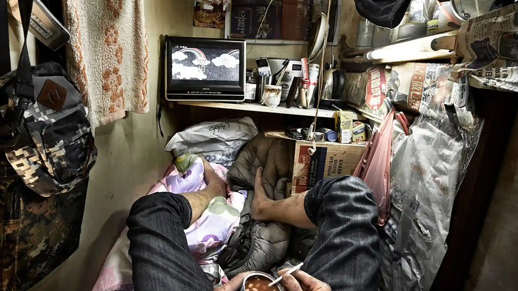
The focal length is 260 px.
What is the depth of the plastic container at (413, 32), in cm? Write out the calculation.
Opposite edges: (397, 32), (427, 28)
Real span ≈ 11.8 cm
Apparent span = sqrt((427 - 397)^2 + (32 - 28)^2) = 30 px
Depth = focal length * real span / apparent span = 260 * 11.8 / 30 = 102.3 cm
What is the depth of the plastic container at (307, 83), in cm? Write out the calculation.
Opposite edges: (310, 63), (304, 108)
Real span ≈ 25.9 cm
Apparent span = sqrt((310 - 304)^2 + (108 - 63)^2) = 45 px
Depth = focal length * real span / apparent span = 260 * 25.9 / 45 = 149.6 cm
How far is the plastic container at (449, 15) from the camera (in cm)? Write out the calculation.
Opposite edges: (447, 1), (447, 31)
Real span ≈ 9.8 cm
Apparent span = 31 - 1 = 30 px
Depth = focal length * real span / apparent span = 260 * 9.8 / 30 = 84.9 cm
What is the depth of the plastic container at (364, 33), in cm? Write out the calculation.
Opposite edges: (365, 18), (361, 49)
Real span ≈ 19.3 cm
Apparent span = sqrt((365 - 361)^2 + (49 - 18)^2) = 31 px
Depth = focal length * real span / apparent span = 260 * 19.3 / 31 = 161.9 cm
